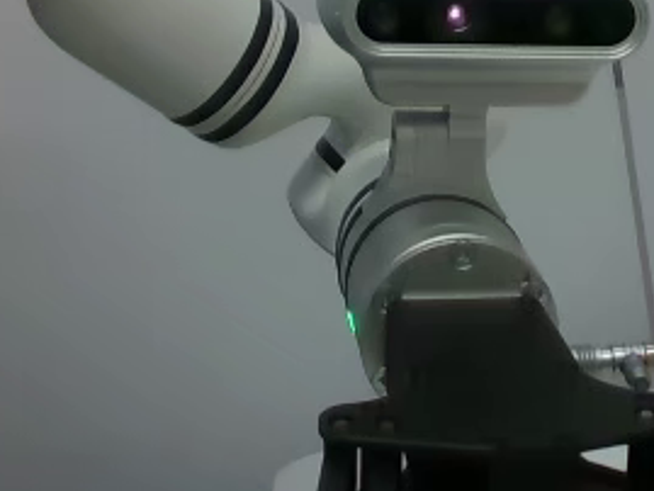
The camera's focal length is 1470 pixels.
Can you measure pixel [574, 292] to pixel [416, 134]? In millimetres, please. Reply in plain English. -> In the real scene, pixel [574, 292] and pixel [416, 134] are separated by 438 millimetres, point to point.
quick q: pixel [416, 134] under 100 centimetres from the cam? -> Yep
